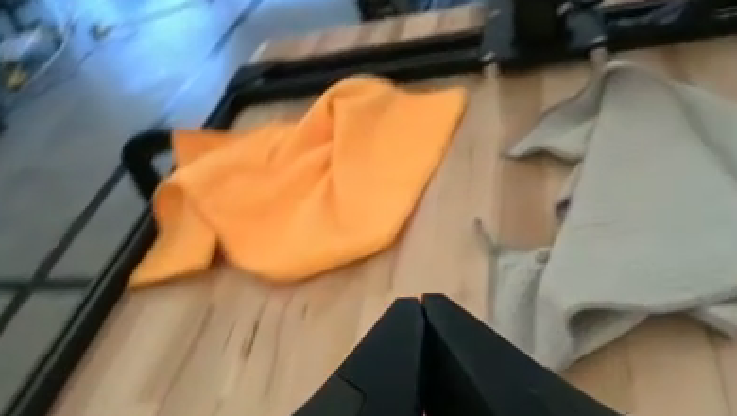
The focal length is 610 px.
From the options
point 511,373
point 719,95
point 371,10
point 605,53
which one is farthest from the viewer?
point 371,10

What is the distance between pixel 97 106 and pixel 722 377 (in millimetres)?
3483

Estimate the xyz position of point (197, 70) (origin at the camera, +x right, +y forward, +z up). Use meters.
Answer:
(-0.929, 3.311, 0.742)

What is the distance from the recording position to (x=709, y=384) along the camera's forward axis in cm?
33.3

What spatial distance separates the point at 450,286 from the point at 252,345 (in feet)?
0.493

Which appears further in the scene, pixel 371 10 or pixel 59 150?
pixel 59 150

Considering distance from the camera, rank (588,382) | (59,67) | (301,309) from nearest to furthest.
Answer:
(588,382)
(301,309)
(59,67)

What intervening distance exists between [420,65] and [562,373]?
419 millimetres

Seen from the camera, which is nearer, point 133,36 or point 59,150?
point 59,150

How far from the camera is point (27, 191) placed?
272.6 cm

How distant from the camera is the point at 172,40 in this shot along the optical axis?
3.832m

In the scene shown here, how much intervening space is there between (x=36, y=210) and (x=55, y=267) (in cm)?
51.4

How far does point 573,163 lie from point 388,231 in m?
0.166

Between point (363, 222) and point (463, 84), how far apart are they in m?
0.236

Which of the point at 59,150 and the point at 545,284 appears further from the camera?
the point at 59,150

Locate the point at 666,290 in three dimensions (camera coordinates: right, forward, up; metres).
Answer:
(0.173, 0.356, -0.048)

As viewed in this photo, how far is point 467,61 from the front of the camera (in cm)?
66.8

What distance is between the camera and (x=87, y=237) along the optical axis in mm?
2282

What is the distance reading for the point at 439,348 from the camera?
0.280 feet

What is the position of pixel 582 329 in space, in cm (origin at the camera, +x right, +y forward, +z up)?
(12.5, 35.7, -7.1)

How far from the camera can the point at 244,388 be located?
0.415 m

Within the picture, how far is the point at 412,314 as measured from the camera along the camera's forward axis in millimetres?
96

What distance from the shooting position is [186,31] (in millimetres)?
3879
